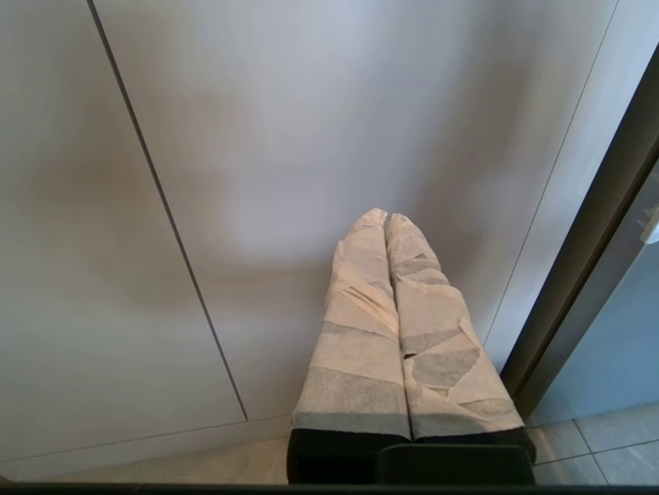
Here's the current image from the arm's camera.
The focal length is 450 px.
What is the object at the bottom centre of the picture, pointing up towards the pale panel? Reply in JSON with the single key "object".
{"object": "gripper"}

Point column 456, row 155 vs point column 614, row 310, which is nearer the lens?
Point column 456, row 155.

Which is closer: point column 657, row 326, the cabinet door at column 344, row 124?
The cabinet door at column 344, row 124.

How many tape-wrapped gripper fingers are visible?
There are two tape-wrapped fingers.

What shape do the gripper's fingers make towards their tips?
Tapered, with rounded tips

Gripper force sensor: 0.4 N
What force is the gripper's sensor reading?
0.4 N

